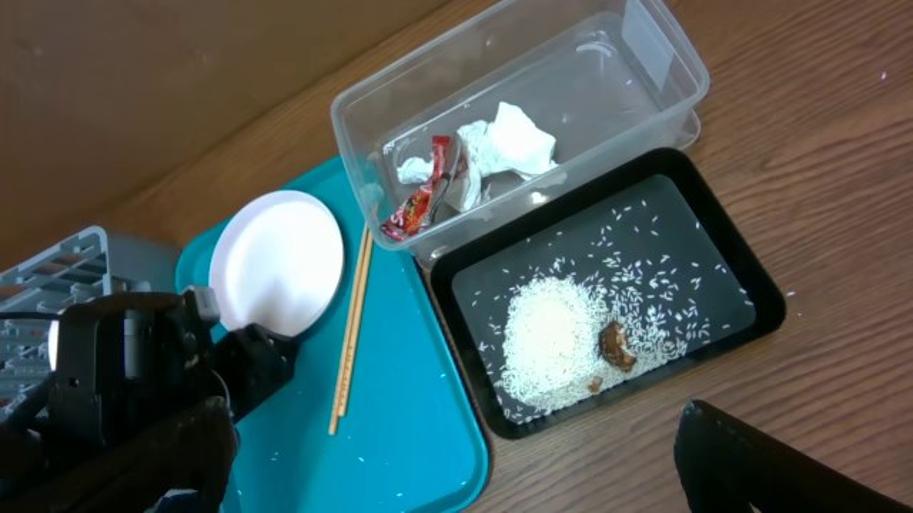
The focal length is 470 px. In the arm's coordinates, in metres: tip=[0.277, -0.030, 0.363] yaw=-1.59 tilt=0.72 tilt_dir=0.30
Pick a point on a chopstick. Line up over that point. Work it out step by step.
Chopstick: pixel (360, 285)
Spot straight below the gripper: (559, 383)
Offset right in the picture ≈ -0.216 m
Offset up in the picture ≈ 0.106 m
Picture right, in the arm's axes = (cos(yaw), sin(yaw)) = (cos(-1.59), sin(-1.59)) = (-0.019, -1.000)
Picture up, in the arm's axes = (-sin(yaw), cos(yaw)) = (1.000, -0.019)
Move = offset right × picture right + offset up × picture up = -0.216 × (-0.019, -1.000) + 0.106 × (1.000, -0.019) = (0.110, 0.214) m
Goal = tip + move = (0.277, -0.030) + (0.110, 0.214) = (0.387, 0.184) m
Length of the move = √(0.110² + 0.214²) = 0.241 m
Lined up to begin with (within 0.02 m)? 0.241 ≥ 0.02, so no
